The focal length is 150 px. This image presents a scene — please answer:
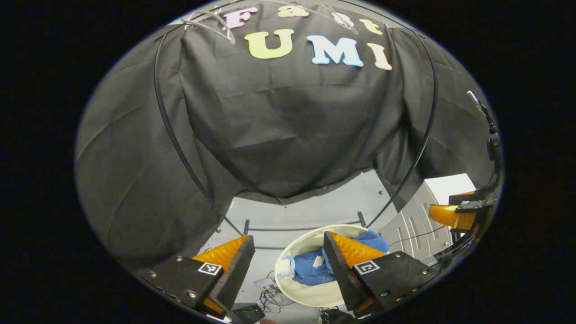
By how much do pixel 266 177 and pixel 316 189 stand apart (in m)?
0.241

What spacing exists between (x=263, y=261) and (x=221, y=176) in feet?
1.404

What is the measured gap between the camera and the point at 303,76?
35.4 cm

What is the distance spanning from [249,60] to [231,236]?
2.461 ft

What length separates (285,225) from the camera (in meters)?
0.541

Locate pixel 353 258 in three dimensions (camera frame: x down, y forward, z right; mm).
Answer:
(81, 78, 50)

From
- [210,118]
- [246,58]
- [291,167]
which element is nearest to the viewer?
[246,58]

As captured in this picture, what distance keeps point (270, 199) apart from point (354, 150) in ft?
1.460

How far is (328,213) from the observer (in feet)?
1.836

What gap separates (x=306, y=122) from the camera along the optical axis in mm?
446

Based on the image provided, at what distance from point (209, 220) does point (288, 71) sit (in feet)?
2.284

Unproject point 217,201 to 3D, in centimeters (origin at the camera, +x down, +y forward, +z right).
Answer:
(18.4, 54.7, -30.3)

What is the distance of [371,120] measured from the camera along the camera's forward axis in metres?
0.448

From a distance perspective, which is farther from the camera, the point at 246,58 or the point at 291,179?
the point at 291,179

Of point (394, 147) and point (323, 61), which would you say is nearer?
point (323, 61)

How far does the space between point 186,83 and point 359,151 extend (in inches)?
29.46

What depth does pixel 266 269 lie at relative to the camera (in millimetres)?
396

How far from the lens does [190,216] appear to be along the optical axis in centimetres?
42.2

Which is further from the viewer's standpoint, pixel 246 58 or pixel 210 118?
pixel 210 118

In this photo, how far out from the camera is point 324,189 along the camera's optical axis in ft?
2.120

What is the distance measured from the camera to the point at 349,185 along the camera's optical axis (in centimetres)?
65.3

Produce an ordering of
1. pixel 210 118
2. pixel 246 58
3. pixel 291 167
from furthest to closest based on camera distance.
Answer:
pixel 291 167 > pixel 210 118 > pixel 246 58

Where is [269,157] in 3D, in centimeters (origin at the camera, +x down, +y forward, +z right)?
(-2.9, 53.0, -6.6)
